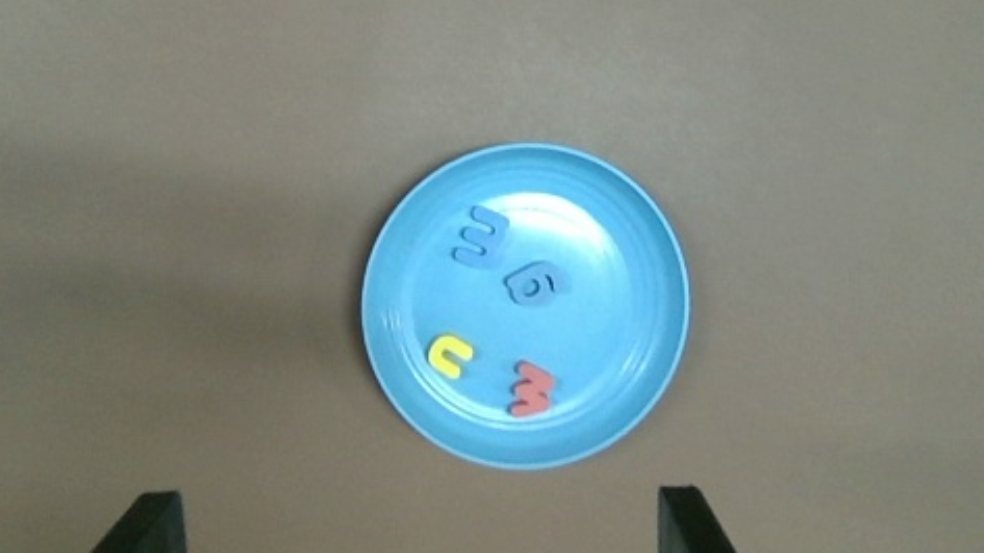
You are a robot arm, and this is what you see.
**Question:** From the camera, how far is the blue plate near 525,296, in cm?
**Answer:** 49.7

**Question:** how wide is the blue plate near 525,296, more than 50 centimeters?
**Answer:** No

